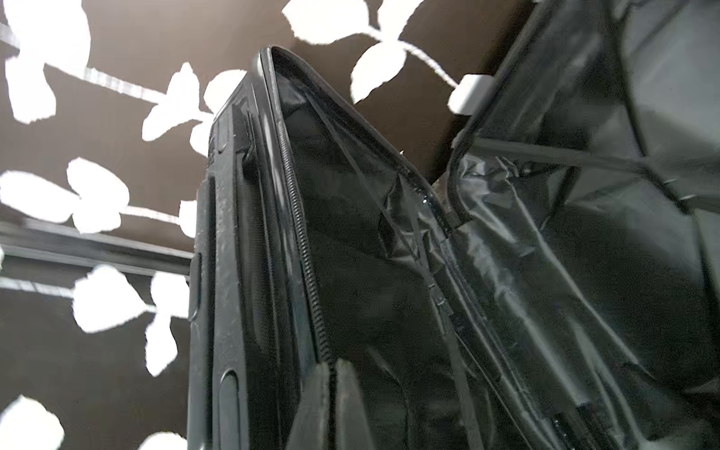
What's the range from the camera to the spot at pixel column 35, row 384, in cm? 39.0 cm.
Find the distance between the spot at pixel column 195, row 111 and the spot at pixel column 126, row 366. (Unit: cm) 39.3 cm.
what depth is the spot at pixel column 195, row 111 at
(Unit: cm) 40.4 cm.
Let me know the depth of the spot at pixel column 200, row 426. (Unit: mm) 112 mm.
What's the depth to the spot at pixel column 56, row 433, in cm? 38.2 cm.
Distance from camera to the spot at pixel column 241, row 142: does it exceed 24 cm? No.
